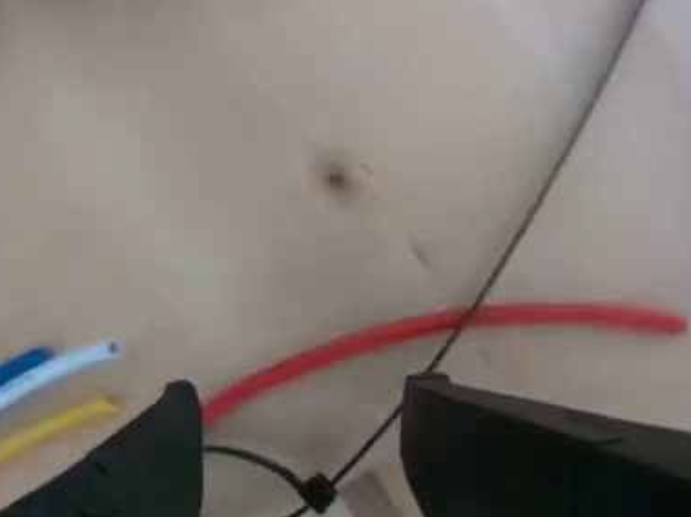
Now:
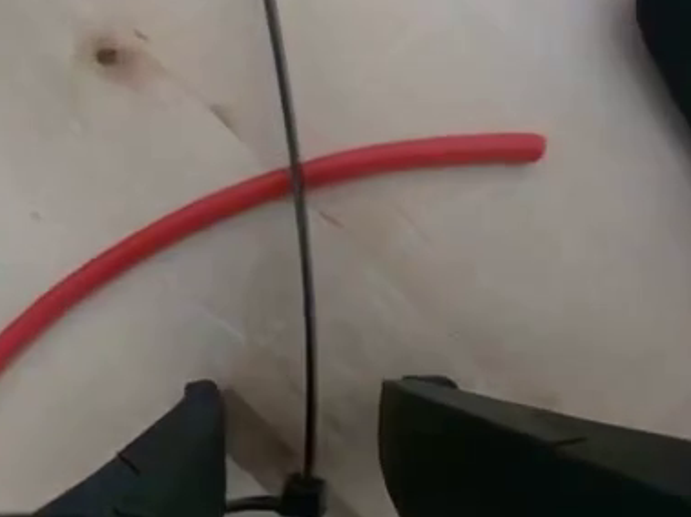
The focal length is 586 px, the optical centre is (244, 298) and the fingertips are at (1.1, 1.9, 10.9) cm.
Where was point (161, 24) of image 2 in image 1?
[384, 168]
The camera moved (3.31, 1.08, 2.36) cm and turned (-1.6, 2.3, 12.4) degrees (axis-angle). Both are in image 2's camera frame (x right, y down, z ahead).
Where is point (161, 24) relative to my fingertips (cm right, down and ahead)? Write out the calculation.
Same point in image 1: (384, 168)
Lens distortion: small
Without the rotation = (384, 168) rotated by (1.6, -2.3, -12.4) degrees = (328, 127)
Disparity in x = 328 - 161 = 167 px
Pixels from centre = 328 - 244 = 84 px
Depth = (focal length * move right - pixels from centre * move ahead) / disparity = (586 * 3.31 - 84 * 2.36) / 167 = (1939.66 - 198.24) / 167 = 1741.42 / 167 = 10.4 cm
Right of the camera = (x - centre x) * depth / focal length = (161 - 244) * 10.4 / 586 = -1.5 cm
Down from the camera = (y - centre y) * depth / focal length = (24 - 298) * 10.4 / 586 = -4.9 cm
Offset = (right, down, depth) - fingertips = (-1.5, -4.9, 10.4) - (1.1, 1.9, 10.9) = (-2.6, -6.8, -0.5) cm
Is that point where the fingertips would close? no
